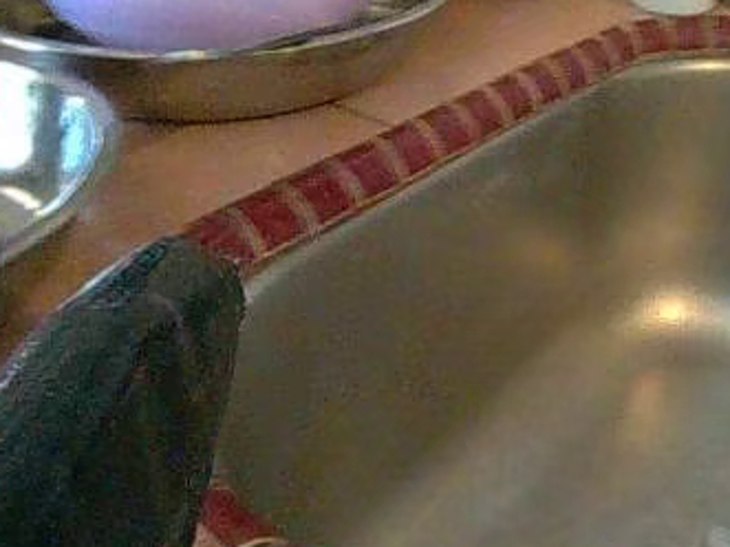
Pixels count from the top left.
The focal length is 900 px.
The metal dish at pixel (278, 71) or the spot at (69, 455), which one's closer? the spot at (69, 455)
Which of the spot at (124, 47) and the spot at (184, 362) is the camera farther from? the spot at (124, 47)
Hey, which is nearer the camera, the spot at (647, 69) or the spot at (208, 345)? the spot at (208, 345)
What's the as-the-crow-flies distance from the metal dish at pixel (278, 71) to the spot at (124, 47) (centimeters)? 5.2 centimeters
